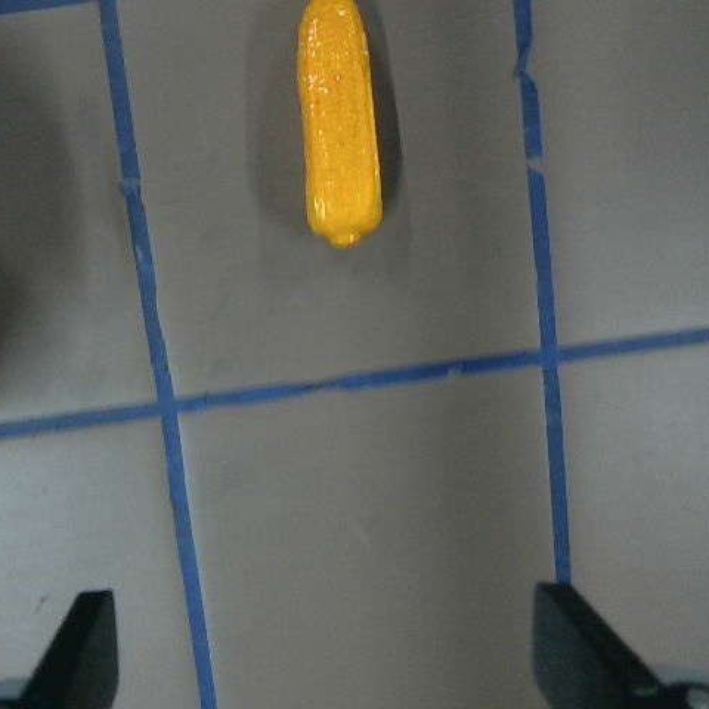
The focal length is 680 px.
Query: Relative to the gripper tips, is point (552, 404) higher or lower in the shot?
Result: Higher.
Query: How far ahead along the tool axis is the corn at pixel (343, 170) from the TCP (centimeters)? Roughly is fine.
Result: 22 cm.
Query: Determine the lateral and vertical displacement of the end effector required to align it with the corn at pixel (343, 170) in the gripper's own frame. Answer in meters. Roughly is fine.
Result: Right by 0.03 m and up by 0.14 m.
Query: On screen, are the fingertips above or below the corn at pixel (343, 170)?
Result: Below.
